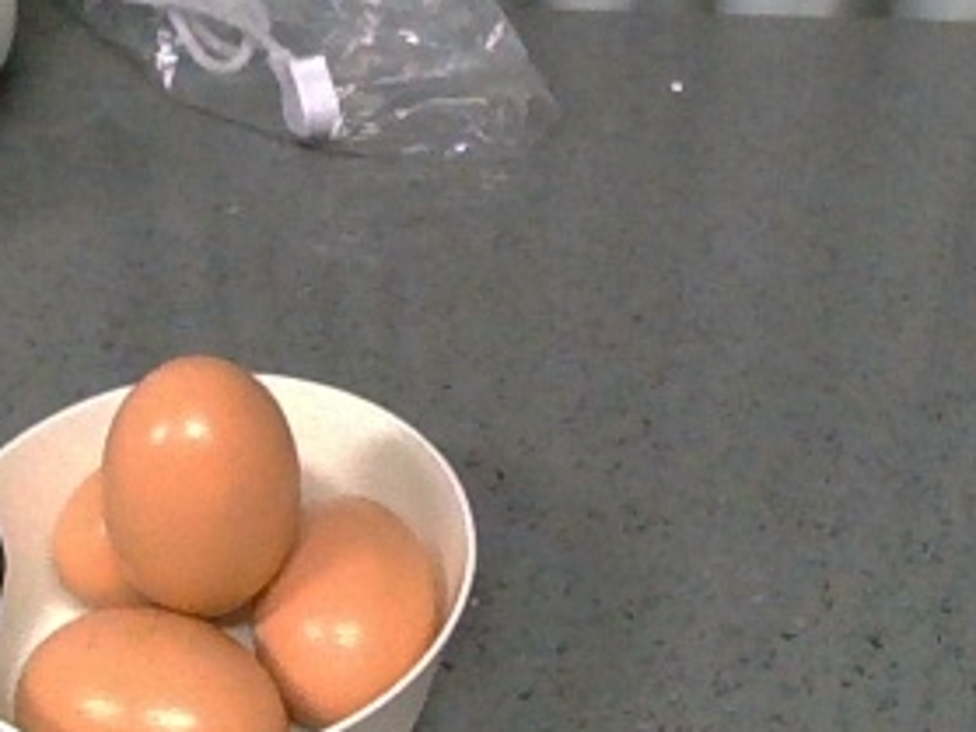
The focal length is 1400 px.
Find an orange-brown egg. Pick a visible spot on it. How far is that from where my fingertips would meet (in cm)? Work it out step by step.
Where the fingertips would meet: pixel (534, 533), depth ≈ 10.0 cm
Orange-brown egg: pixel (201, 457), depth ≈ 28.6 cm
Forward = object depth − fingertip depth = 28.6 − 10.0 = 18.6 cm
Right of the fingertips ≈ -5.4 cm
Down from the fingertips ≈ 2.6 cm
Straight-line distance = √(forward² + right² + down²) = √(18.6² + (-5.4)² + 2.6²) = 19.5 cm
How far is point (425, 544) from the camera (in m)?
0.326
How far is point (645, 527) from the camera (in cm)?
37.7
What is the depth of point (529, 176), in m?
0.549
